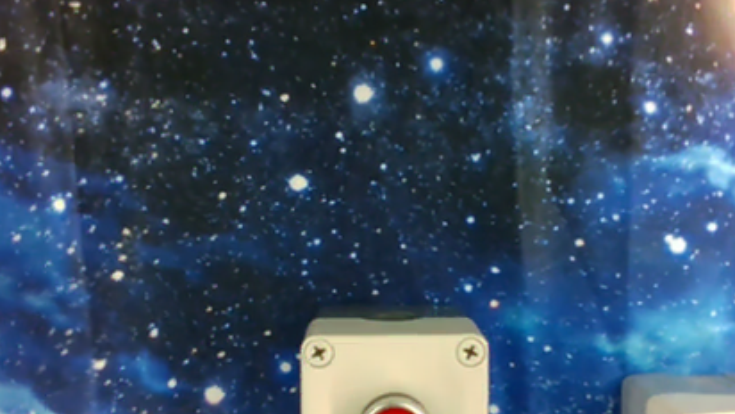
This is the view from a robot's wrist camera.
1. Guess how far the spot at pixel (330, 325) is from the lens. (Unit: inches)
13 inches or so.
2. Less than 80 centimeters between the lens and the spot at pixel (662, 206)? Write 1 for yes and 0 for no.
1
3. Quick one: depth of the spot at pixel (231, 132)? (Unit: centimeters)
Its depth is about 40 centimeters.
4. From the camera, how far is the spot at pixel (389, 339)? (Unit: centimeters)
I'd estimate 32 centimeters.
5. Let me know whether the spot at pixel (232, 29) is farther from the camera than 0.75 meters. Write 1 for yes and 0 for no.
0
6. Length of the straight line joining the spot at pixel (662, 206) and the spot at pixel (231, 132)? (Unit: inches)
Somewhere around 8 inches.
